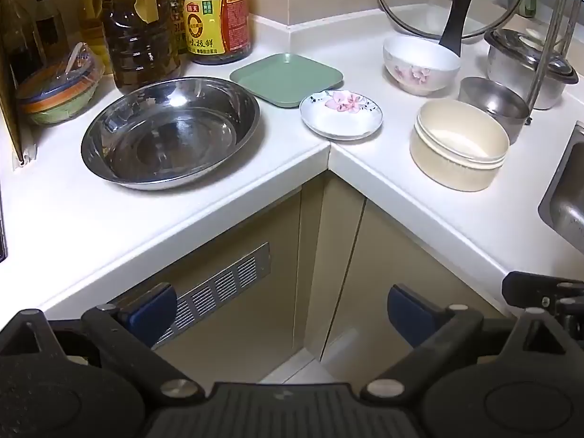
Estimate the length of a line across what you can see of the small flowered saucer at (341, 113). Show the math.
Actual size ~ 10.3 cm
Opposite edges: (300, 115), (383, 115)
Size in the image = 383 - 300 = 83 px
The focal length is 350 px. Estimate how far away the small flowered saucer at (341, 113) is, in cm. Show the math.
Distance from the camera = focal length * actual size / size in the image = 350 * 10.3 / 83 = 43.4 cm
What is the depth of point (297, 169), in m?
0.382
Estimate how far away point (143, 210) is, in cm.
33.0
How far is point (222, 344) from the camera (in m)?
0.569
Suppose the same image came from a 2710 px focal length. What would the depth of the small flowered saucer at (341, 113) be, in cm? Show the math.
Distance from the camera = focal length * actual size / size in the image = 2710 * 10.3 / 83 = 336.3 cm
